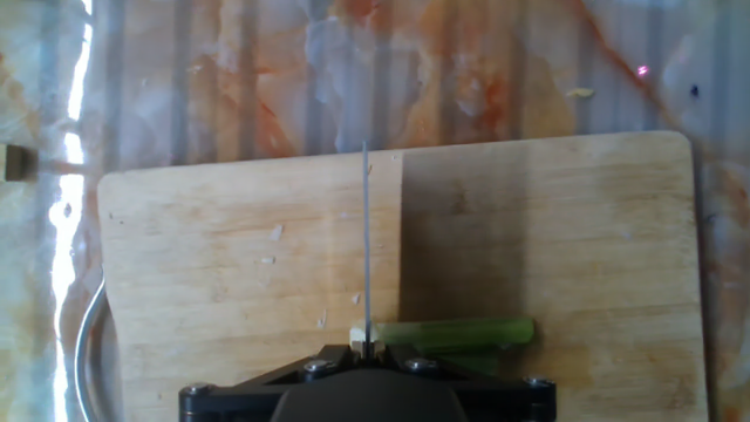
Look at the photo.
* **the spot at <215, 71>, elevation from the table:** 0 mm
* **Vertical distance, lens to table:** 312 mm
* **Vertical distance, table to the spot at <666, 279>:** 18 mm
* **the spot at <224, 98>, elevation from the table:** 0 mm
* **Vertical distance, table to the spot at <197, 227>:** 18 mm
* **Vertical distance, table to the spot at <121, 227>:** 18 mm
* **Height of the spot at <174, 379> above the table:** 17 mm
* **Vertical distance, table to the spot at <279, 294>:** 18 mm
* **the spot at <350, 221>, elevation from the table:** 18 mm
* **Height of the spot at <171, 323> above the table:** 17 mm
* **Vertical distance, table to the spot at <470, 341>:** 23 mm
